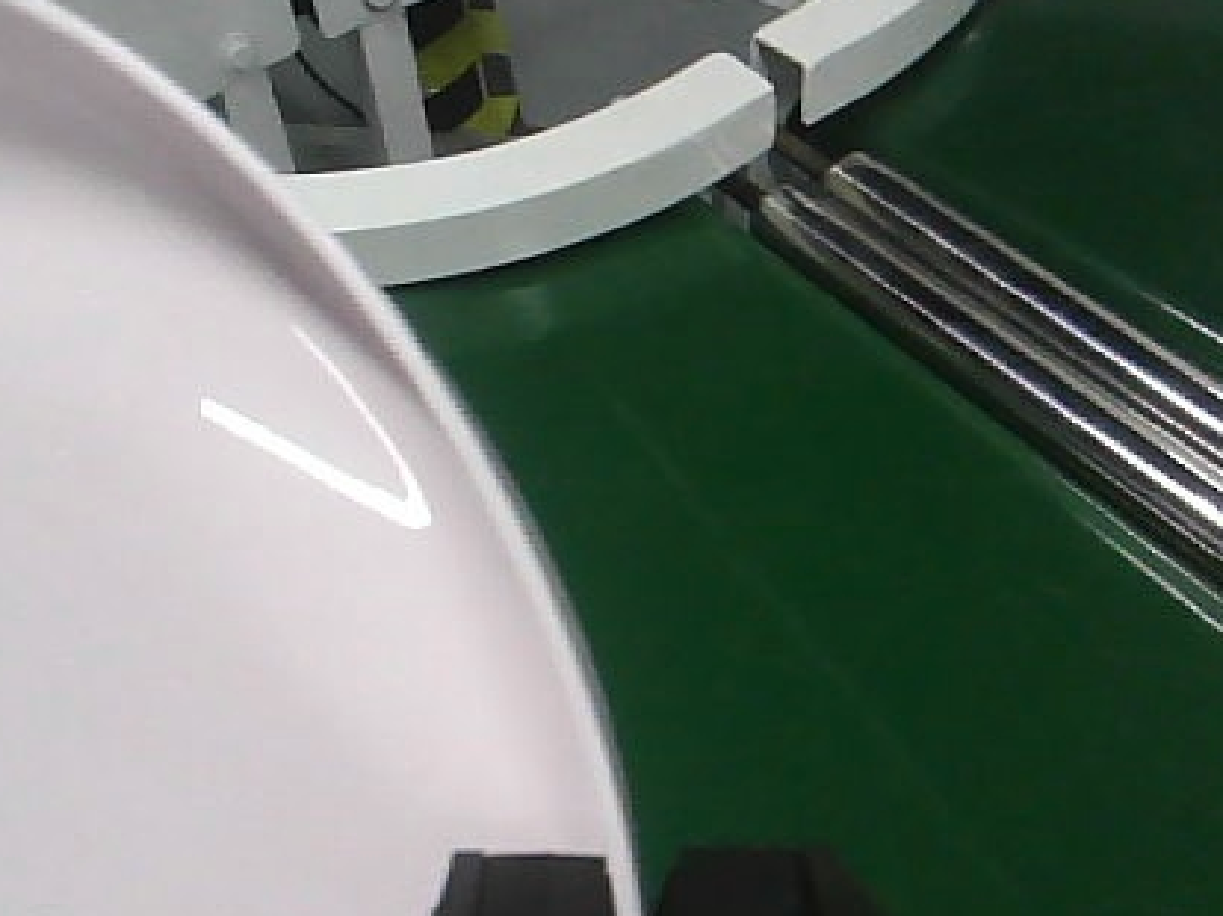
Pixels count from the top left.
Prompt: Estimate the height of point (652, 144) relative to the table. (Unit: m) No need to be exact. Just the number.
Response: 0.04

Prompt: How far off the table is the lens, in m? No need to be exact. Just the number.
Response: 0.41

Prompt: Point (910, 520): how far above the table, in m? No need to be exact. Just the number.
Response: 0.00

